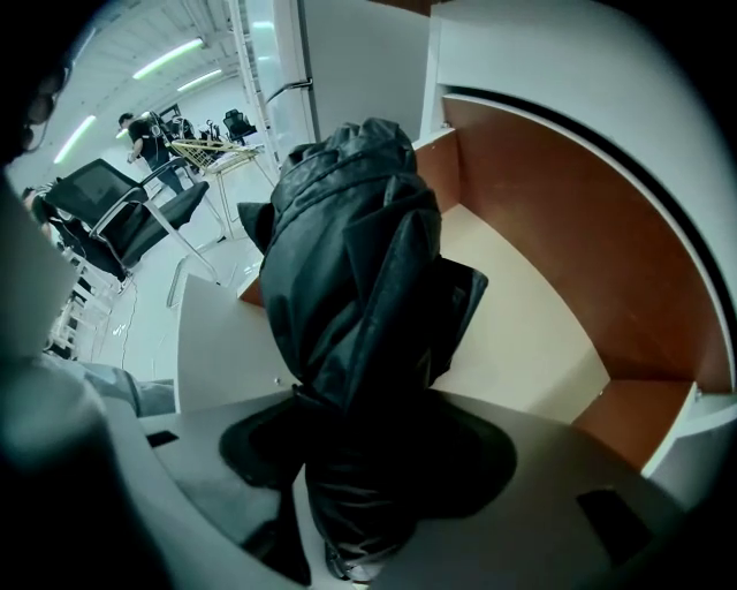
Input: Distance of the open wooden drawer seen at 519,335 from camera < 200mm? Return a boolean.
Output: true
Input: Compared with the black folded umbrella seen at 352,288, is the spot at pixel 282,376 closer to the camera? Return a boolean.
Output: false
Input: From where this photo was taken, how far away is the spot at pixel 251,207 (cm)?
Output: approx. 8.5cm
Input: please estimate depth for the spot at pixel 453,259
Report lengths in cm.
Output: approx. 17.4cm
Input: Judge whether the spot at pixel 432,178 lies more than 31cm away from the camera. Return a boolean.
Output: false
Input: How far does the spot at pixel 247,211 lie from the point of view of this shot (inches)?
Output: approx. 3.4in
